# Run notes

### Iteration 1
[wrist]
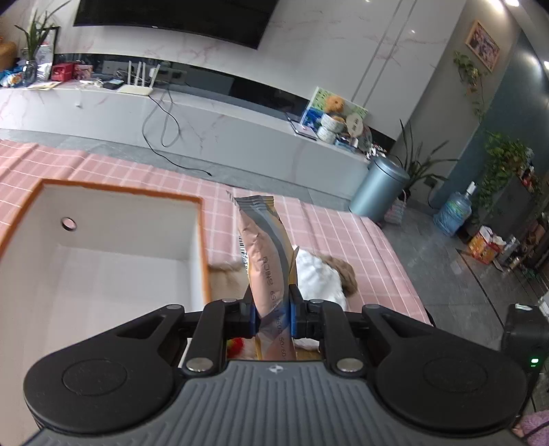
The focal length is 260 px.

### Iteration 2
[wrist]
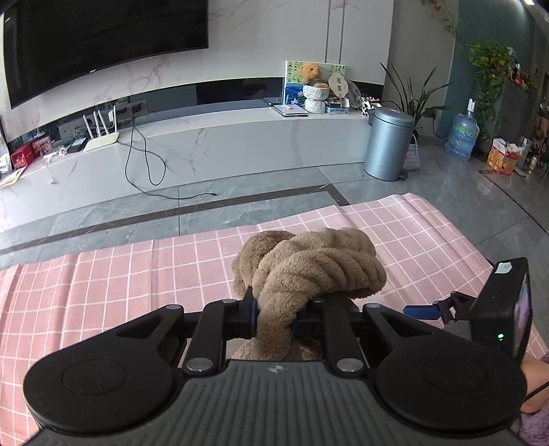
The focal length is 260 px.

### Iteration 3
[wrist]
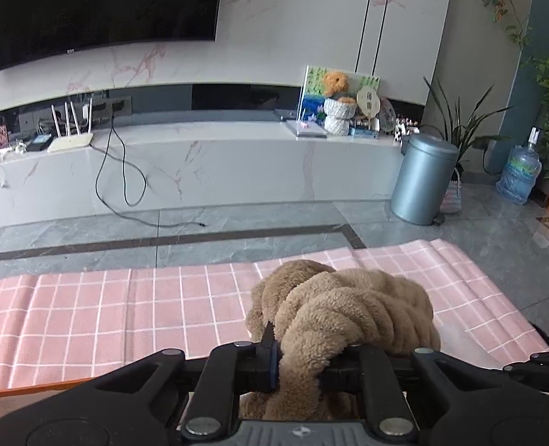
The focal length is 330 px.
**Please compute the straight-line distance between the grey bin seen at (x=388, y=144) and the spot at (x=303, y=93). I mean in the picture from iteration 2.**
0.58 metres

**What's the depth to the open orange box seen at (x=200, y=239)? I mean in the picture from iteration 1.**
0.25 metres

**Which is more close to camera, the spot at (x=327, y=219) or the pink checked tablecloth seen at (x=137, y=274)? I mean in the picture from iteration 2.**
the pink checked tablecloth seen at (x=137, y=274)

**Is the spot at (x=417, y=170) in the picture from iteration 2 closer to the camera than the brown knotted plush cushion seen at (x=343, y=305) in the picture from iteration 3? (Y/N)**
N

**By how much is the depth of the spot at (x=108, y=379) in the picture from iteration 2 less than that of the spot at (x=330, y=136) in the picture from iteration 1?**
1.47 metres

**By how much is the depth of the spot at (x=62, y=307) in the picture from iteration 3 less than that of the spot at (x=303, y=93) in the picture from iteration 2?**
1.00 metres

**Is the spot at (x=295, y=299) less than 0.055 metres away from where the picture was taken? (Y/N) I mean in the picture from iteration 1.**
N

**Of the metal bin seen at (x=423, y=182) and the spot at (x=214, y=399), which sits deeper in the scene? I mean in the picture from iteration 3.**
the metal bin seen at (x=423, y=182)

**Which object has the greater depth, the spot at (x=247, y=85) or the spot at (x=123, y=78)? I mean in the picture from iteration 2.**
the spot at (x=247, y=85)

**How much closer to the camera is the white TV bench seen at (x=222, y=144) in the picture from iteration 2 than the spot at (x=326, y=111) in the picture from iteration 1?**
0.25 metres

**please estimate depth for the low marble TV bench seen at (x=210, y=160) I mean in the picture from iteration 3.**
1.31 metres

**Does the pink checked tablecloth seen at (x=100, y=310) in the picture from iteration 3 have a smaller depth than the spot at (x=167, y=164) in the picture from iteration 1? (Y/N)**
Y

